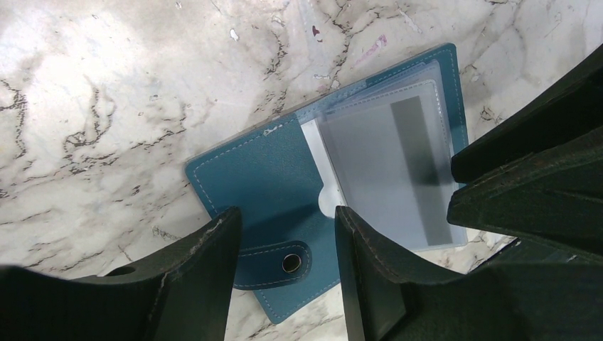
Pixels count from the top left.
Point column 451, row 179 is farther from the camera than point column 99, row 162 by 0.026 meters.
The distance from the camera to point column 328, row 131 comes out to 0.155 meters.
In camera coordinates, point column 15, row 263 has a depth of 0.126 meters.
The scene depth at point column 350, row 15 is 0.152 meters.
The distance between the lens and point column 139, row 147 is 0.130 meters.
From where the picture was taken, point column 211, row 240 is about 0.098 meters away.
Between point column 328, row 131 and point column 139, row 147, the distance is 0.087 meters.
